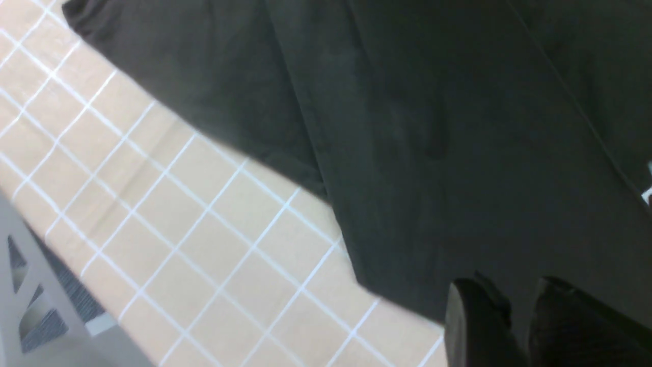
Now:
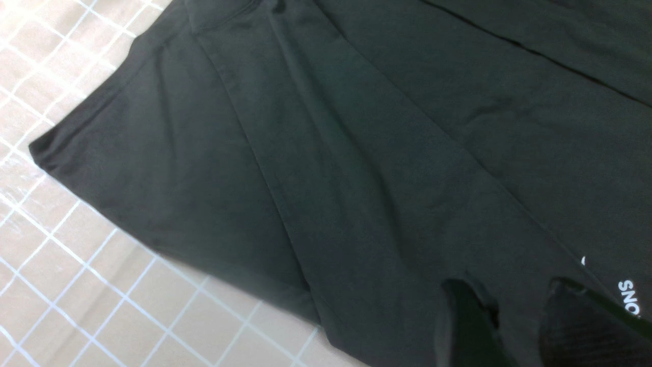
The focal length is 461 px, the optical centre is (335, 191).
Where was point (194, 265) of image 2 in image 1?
[234, 144]
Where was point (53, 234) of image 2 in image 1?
[90, 104]
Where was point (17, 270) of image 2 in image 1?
[57, 139]
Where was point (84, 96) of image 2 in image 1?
out of view
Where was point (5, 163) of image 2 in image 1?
[39, 25]
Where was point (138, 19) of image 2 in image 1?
out of view
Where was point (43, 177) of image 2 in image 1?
[77, 43]
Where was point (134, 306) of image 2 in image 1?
[174, 181]
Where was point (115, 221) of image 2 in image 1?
[153, 94]
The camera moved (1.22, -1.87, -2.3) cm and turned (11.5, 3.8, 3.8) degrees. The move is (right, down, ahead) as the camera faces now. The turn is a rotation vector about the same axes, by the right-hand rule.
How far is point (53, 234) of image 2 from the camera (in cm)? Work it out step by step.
Same point in image 1: (90, 104)
Lens distortion: small
With the camera's turn undone = (90, 104) rotated by (-11.5, -3.8, -3.8) degrees = (51, 214)
Disparity in y = 214 − 234 = -20 px
Pixels from centre = 214 − 191 = 23 px
Depth = (focal length × move down − pixels from centre × move ahead) / disparity = (461 × (-1.87) − 23 × (-2.3)) / (-20) = (-862.07 − (-52.9)) / (-20) = -809.17 / (-20) = 40.5 cm
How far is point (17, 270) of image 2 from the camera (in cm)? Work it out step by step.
Same point in image 1: (57, 139)
Lens distortion: small
With the camera's turn undone = (57, 139) rotated by (-11.5, -3.8, -3.8) degrees = (13, 252)
Disparity in y = 252 − 270 = -18 px
Pixels from centre = 252 − 191 = 61 px
Depth = (focal length × move down − pixels from centre × move ahead) / disparity = (461 × (-1.87) − 61 × (-2.3)) / (-18) = (-862.07 − (-140.3)) / (-18) = -721.77 / (-18) = 40.1 cm
